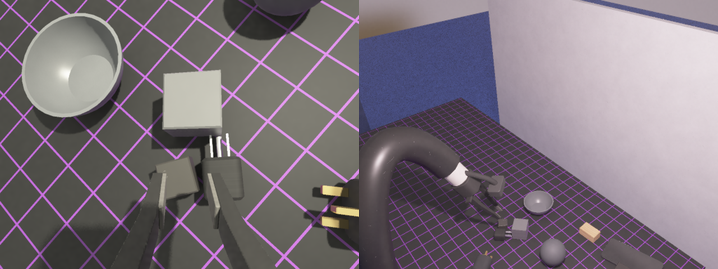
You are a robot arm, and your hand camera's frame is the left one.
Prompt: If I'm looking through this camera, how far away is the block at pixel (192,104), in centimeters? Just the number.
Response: 15.1

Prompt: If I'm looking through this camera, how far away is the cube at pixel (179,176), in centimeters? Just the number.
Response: 16.0

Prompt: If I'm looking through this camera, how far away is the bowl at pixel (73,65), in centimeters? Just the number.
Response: 21.8

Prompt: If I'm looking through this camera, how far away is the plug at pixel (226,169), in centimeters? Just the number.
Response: 15.7

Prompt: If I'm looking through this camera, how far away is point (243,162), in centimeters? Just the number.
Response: 18.0

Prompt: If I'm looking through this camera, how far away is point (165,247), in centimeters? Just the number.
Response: 18.1

